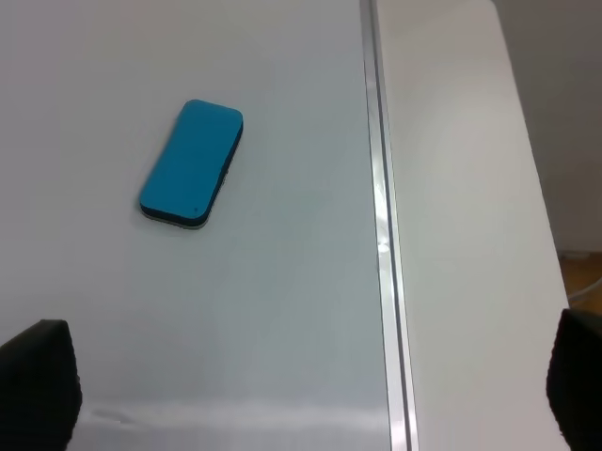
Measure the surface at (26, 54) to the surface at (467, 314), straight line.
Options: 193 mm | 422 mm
422 mm
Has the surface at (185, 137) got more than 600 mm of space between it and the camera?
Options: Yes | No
No
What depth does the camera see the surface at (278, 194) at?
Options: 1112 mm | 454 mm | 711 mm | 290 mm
454 mm
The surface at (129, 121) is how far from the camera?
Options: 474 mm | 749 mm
474 mm
